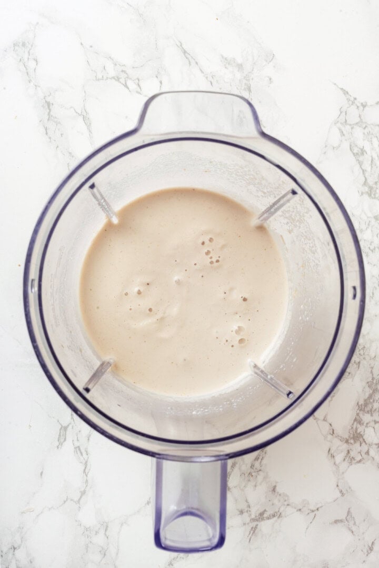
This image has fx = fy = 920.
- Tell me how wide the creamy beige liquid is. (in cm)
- 11.6cm
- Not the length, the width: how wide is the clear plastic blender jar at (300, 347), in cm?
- 17.7cm
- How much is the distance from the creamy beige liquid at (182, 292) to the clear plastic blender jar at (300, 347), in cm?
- 7.2cm
